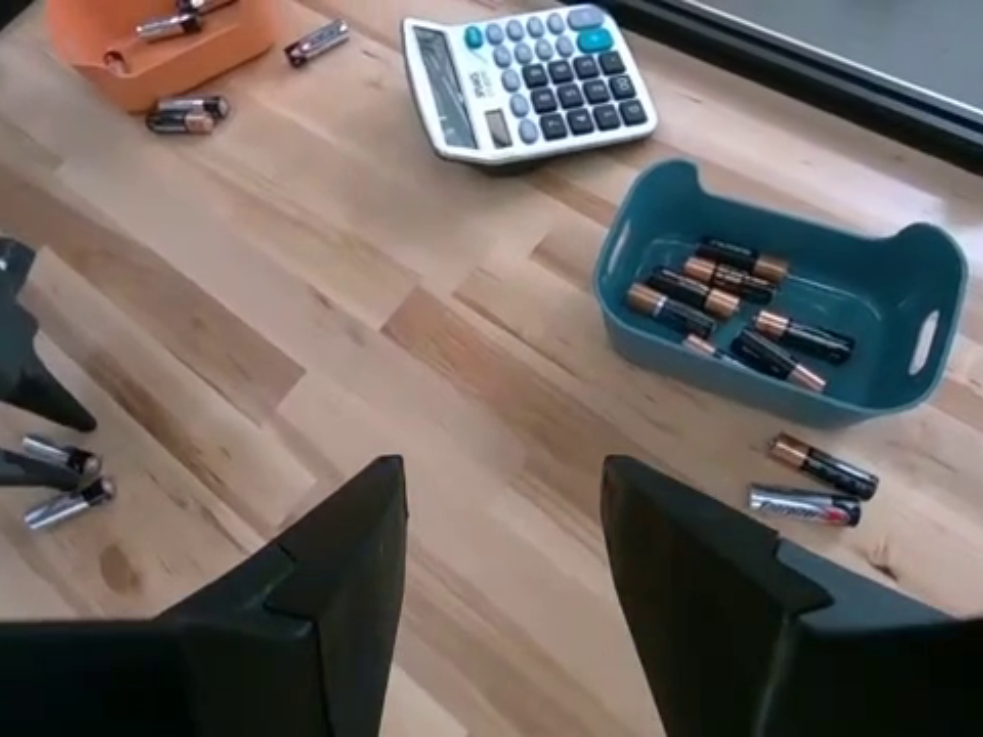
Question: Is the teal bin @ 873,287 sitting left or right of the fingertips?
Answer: Right.

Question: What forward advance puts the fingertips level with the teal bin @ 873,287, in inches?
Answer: Roughly 9.8 inches.

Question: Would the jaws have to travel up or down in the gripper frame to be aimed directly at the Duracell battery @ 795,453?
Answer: Down.

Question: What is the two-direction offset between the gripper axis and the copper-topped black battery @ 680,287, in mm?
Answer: 115 millimeters right and 30 millimeters down.

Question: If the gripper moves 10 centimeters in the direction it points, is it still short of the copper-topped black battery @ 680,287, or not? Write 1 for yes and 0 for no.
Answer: 1

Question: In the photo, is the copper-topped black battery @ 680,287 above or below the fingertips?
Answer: Above.

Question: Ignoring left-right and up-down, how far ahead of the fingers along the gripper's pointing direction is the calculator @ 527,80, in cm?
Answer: Roughly 36.5 centimeters.

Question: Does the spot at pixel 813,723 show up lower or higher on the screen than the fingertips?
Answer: Lower.

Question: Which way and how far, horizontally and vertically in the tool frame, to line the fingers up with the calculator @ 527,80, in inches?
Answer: 1.5 inches right and 3.2 inches up.

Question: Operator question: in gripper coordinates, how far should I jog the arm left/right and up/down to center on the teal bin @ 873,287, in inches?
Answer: 8.4 inches right and 1.0 inches down.

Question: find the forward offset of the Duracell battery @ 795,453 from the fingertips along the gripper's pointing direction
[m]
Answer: Roughly 0.198 meters.

